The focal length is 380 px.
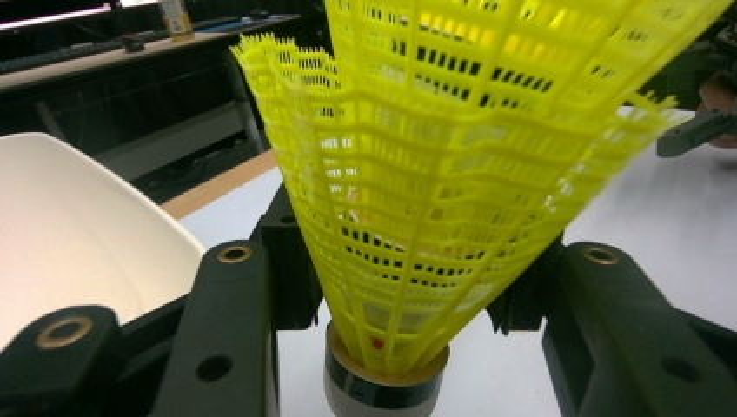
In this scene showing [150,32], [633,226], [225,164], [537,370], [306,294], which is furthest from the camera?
[225,164]

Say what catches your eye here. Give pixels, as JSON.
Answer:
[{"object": "shuttlecock", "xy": [452, 174]}]

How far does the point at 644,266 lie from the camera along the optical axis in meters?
0.273

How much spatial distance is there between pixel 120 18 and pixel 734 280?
177.0cm

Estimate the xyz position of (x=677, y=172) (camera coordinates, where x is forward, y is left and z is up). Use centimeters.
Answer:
(37.4, -31.1, 3.5)

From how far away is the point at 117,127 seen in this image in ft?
5.008

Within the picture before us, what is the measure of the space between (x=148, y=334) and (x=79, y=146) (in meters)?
1.738

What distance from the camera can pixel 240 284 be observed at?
6.9 cm

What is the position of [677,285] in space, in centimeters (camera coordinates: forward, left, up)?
(25.6, -21.3, -5.4)

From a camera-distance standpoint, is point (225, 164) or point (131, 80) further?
point (225, 164)

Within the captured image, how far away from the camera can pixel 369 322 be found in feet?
0.246

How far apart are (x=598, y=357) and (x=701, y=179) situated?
0.417 metres

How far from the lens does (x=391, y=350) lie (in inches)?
3.03

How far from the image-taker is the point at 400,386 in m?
0.079

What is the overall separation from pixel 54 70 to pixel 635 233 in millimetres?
1331

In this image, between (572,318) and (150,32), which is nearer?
(572,318)

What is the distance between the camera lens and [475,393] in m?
0.209

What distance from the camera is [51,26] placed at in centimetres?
126.3
